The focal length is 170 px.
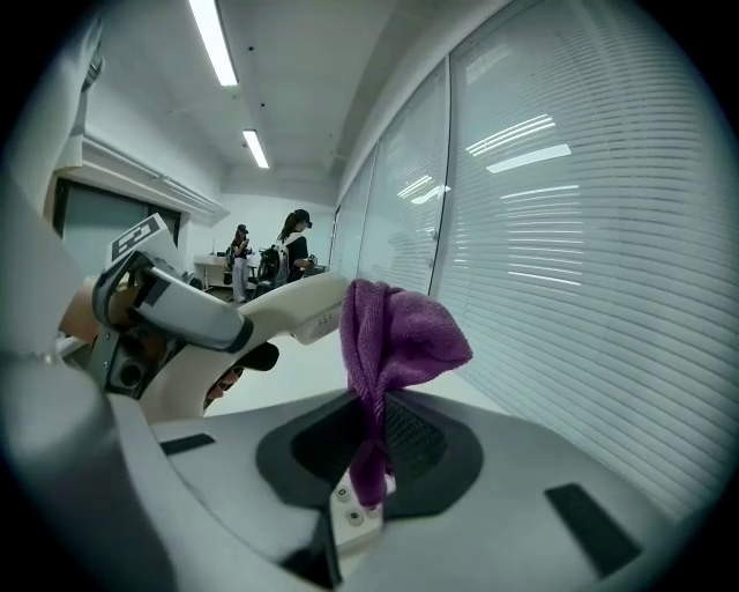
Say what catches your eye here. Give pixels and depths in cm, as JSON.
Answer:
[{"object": "handset", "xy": [293, 308], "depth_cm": 11.3}, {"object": "cloth", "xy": [390, 337], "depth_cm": 10.4}]

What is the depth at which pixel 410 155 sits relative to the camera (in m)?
0.867

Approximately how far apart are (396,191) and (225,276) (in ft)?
12.349

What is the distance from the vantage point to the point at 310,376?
0.387 meters

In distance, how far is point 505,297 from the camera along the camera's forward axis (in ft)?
1.269

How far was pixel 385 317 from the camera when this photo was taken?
0.106 m

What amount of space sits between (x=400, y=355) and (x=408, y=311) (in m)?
0.027

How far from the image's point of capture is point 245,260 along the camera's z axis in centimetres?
306.2

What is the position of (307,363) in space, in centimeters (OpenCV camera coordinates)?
(-17.0, 17.9, 43.8)

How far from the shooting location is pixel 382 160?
4.320ft

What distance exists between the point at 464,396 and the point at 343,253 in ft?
7.779

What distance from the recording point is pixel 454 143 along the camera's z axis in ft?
1.772

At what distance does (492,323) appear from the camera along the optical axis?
0.417 metres

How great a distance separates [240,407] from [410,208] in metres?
1.002

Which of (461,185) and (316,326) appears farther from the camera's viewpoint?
(461,185)

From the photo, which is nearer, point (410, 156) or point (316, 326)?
point (316, 326)

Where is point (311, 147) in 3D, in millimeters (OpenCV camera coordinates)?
(-1262, -3177, 2902)

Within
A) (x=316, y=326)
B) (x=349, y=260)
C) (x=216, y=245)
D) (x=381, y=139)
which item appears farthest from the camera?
(x=216, y=245)
